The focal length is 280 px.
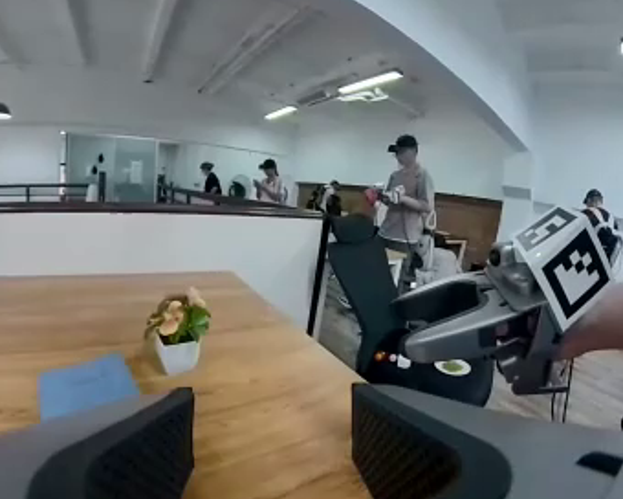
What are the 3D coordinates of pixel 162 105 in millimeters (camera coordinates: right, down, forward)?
(-3051, -3070, 4874)

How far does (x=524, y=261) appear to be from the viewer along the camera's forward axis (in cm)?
21.8

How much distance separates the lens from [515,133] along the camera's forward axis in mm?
2839

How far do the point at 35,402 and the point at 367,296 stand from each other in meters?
1.199

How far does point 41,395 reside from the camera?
269 mm

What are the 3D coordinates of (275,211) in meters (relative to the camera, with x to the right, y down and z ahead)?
(-0.151, -0.161, 1.163)

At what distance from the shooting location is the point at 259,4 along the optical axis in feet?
9.434

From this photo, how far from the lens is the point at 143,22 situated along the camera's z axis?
9.765 feet

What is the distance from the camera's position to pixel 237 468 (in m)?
0.283

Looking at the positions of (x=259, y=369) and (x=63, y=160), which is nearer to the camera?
(x=259, y=369)

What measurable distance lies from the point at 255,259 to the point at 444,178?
13.867 ft

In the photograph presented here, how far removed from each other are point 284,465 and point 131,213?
86.0 centimetres

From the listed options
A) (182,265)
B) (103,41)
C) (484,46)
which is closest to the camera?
(182,265)

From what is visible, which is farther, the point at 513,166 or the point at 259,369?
the point at 513,166

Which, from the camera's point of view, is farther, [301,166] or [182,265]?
[301,166]

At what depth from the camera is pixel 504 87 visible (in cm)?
249.8

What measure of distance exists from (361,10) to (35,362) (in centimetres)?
197.3

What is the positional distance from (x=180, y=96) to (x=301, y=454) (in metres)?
6.511

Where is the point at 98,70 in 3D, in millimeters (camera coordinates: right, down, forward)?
(-4038, -3572, 3856)

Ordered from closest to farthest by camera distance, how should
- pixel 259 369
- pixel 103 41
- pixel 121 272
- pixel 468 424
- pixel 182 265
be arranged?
pixel 468 424
pixel 259 369
pixel 121 272
pixel 182 265
pixel 103 41

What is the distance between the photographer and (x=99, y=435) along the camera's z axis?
0.186 feet

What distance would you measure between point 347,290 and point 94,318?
933 millimetres

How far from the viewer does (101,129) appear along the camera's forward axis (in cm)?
424.7
